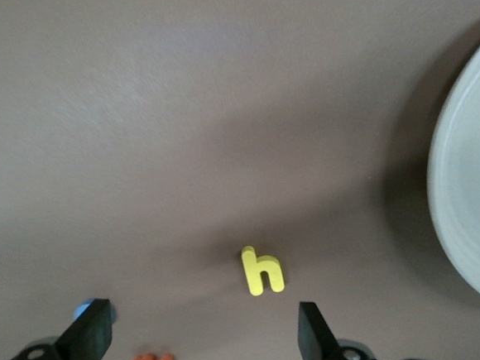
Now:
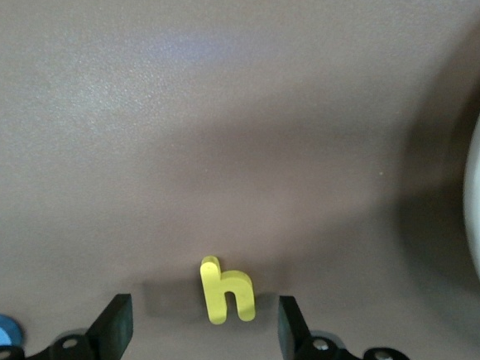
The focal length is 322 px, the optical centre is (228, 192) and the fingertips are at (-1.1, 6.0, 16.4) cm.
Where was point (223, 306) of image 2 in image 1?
[260, 282]
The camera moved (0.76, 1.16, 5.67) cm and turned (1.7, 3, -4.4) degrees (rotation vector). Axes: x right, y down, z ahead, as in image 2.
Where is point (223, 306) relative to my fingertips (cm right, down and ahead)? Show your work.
In image 1: (260, 282)
Lens distortion: small
Without the rotation = (260, 282) rotated by (-1.7, -3, 4.4) degrees = (236, 294)
Parallax in x = 236 - 223 = 13 px
Pixels from centre = 236 - 228 = 8 px
Depth = (focal length * move right - pixels from centre * move ahead) / parallax = (322 * 0.76 - 8 * 5.67) / 13 = (244.72 - 45.36) / 13 = 199.36 / 13 = 15.3 cm
Right of the camera = (x - centre x) * depth / focal length = (223 - 228) * 15.3 / 322 = -0.2 cm
Down from the camera = (y - centre y) * depth / focal length = (306 - 192) * 15.3 / 322 = 5.4 cm
Offset = (right, down, depth) - fingertips = (-0.2, 5.4, 15.3) - (-1.1, 6.0, 16.4) = (0.9, -0.6, -1.1) cm
Would closing now pinch that exact spot? yes
